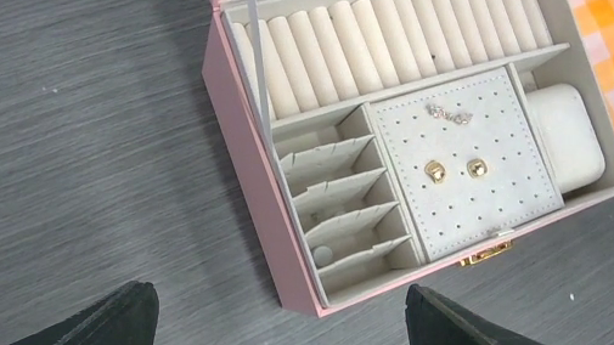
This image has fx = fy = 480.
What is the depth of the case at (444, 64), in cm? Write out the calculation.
Real size ≈ 23.9 cm
Endpoints: (226, 141), (573, 19)
Size in pixels = √((573 − 226)² + (141 − 19)²) = 368 px
Distance from the camera = focal length × real size / size in pixels = 480 × 23.9 / 368 = 31.2 cm
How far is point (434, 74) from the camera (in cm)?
29.4
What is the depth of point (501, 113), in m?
0.29
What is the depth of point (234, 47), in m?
0.25
